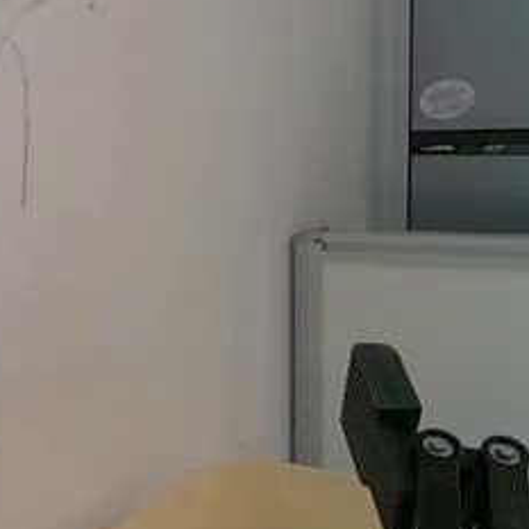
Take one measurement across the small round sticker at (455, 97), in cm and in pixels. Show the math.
Real size ≈ 6.8 cm
Edges: (418, 104), (476, 94)
Size in the image = √((476 - 418)² + (104 - 94)²) = 59 px
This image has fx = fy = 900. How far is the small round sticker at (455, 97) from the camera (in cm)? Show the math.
Depth = focal length · real size / size in the image = 900 · 6.8 / 59 = 103.7 cm
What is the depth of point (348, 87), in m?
1.043
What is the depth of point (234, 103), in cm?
82.0
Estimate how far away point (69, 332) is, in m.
0.641
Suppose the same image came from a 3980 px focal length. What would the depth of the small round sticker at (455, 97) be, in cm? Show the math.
Depth = focal length · real size / size in the image = 3980 · 6.8 / 59 = 458.7 cm
